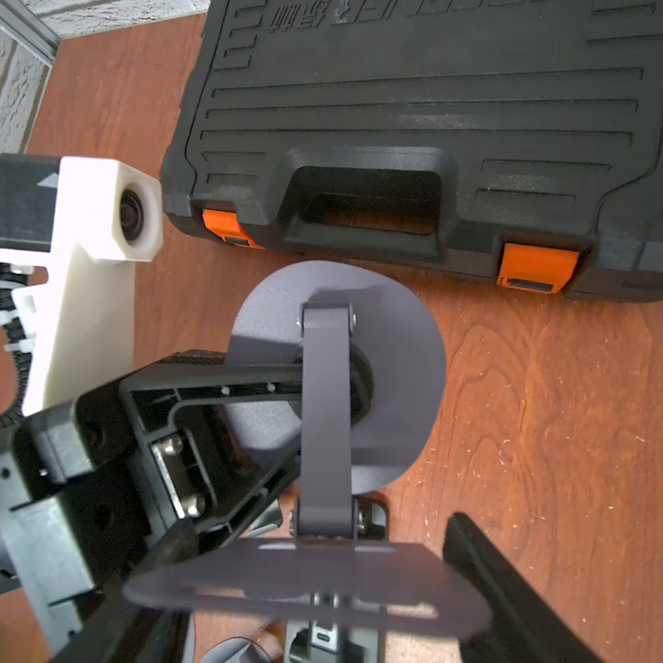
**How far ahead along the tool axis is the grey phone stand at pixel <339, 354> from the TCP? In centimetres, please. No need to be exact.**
4 centimetres or so.

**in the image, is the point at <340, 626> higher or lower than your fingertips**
In the image, the point at <340, 626> appears lower than the fingertips.

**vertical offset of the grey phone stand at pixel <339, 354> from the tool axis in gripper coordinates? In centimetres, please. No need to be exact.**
Move the gripper 3 centimetres up.

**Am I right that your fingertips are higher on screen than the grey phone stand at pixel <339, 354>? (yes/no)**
No.

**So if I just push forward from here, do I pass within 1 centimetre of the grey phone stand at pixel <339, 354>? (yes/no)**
No

